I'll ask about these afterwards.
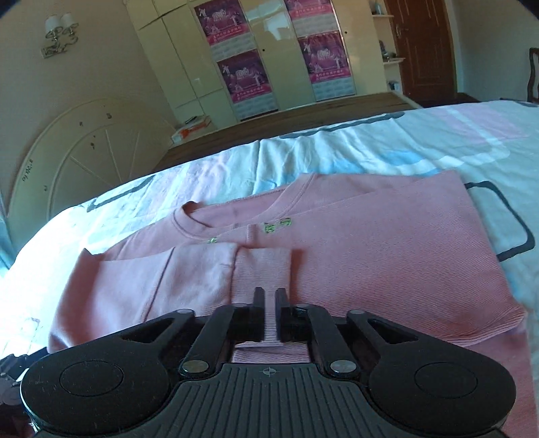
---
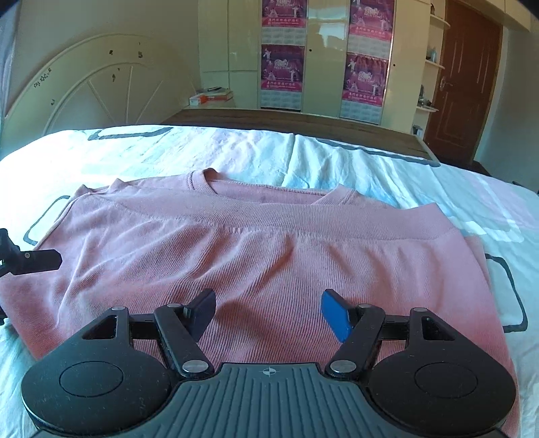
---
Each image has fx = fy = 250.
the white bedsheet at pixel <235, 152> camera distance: 390 millimeters
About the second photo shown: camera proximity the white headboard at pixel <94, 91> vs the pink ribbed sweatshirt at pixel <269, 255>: The pink ribbed sweatshirt
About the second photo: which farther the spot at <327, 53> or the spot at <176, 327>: The spot at <327, 53>
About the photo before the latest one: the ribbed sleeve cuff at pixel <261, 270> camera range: 223 millimeters
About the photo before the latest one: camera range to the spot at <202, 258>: 257 millimeters
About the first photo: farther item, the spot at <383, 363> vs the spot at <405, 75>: The spot at <405, 75>
